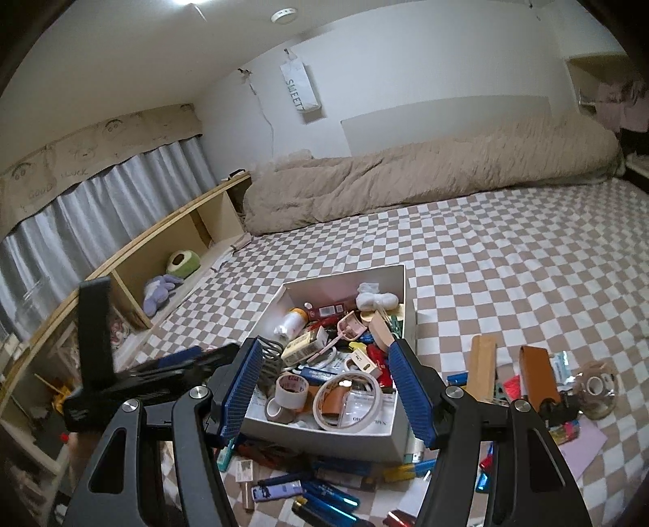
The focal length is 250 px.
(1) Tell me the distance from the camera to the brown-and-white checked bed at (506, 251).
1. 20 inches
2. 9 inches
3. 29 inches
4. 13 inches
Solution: 1.
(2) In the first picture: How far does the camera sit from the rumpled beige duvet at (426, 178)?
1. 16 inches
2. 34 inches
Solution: 2.
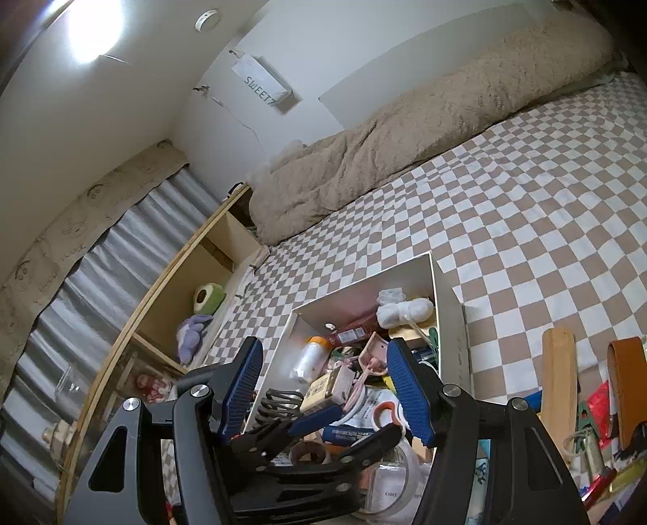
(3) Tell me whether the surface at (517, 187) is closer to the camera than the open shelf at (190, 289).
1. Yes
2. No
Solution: 1.
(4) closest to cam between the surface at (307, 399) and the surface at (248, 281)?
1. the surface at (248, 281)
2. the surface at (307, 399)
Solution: 2.
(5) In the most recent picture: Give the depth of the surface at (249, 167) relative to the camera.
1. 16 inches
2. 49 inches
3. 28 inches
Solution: 2.
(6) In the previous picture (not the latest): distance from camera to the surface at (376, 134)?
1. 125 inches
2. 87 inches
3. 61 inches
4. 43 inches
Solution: 4.
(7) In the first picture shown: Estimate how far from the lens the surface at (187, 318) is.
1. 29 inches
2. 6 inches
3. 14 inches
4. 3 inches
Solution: 1.
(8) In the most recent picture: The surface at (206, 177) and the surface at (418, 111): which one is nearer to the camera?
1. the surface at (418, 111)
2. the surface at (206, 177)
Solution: 1.
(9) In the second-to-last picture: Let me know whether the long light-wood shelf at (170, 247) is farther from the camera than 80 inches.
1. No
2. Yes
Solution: 1.
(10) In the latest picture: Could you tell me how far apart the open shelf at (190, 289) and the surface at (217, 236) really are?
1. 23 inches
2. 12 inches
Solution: 2.
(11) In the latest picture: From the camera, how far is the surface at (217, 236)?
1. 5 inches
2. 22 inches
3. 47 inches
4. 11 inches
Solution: 3.
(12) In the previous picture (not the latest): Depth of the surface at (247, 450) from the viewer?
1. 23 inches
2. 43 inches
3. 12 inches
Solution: 3.
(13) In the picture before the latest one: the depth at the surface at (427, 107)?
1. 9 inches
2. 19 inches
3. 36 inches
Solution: 3.
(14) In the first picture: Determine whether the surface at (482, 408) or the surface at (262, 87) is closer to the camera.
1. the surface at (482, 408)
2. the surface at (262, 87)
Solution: 1.
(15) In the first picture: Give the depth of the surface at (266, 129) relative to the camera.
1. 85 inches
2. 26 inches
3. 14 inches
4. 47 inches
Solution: 4.
